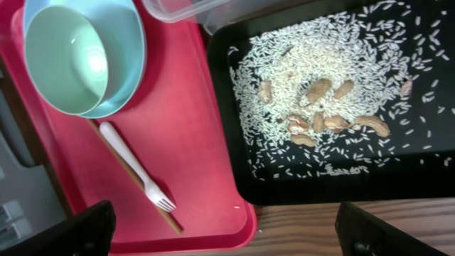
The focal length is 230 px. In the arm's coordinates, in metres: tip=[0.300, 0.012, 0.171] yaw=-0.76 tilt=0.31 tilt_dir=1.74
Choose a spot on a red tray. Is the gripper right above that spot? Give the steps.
Red tray: at (168, 123)
Going straight down, the gripper lands at: (265, 122)
Gap right in the image ≈ -0.125 m
Gap up in the image ≈ -0.010 m
Image right, in the arm's axes = (cos(yaw), sin(yaw)) = (cos(-0.76), sin(-0.76)) = (0.725, -0.689)
Image up, in the arm's axes = (-sin(yaw), cos(yaw)) = (0.689, 0.725)
Move = gap right × image right + gap up × image up = -0.125 × (0.725, -0.689) + (-0.010) × (0.689, 0.725) = (-0.098, 0.079) m
Target = tip + move = (0.300, 0.012) + (-0.098, 0.079) = (0.202, 0.091) m
Length of the move = √((-0.098)² + 0.079²) = 0.126 m
Lined up (within 0.02 m)? 0.126 ≥ 0.02, so no
